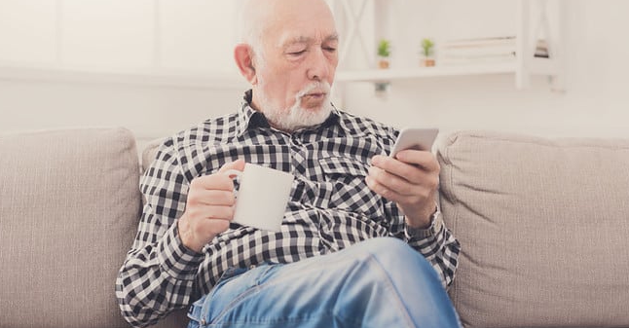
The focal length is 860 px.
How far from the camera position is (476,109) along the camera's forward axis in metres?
3.23

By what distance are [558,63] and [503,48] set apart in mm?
204

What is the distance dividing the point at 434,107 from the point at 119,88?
1.20 metres

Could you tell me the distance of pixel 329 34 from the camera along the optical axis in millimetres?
1861

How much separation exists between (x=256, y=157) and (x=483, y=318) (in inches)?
22.7

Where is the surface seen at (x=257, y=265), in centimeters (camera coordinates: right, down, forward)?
(-11, 19, 165)

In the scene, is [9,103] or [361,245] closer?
[361,245]

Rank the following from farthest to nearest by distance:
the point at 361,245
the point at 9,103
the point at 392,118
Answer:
the point at 392,118, the point at 9,103, the point at 361,245

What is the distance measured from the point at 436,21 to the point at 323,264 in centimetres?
220

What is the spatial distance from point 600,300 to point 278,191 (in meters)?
0.80

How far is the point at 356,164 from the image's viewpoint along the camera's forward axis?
6.05 feet

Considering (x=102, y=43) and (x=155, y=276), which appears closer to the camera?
(x=155, y=276)

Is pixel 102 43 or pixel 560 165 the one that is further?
pixel 102 43

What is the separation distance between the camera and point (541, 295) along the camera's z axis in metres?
1.77

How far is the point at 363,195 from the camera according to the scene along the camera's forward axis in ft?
5.89

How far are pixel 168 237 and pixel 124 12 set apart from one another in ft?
6.06

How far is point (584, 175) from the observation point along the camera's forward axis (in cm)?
186

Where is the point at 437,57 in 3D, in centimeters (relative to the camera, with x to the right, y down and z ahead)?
(47, -41, 332)

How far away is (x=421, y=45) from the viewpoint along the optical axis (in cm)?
332

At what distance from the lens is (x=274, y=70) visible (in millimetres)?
1872

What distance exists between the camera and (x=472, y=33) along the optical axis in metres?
3.21

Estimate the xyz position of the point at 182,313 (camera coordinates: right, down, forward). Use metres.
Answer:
(-0.27, 0.30, 1.75)

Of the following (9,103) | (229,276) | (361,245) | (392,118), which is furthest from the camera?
(392,118)
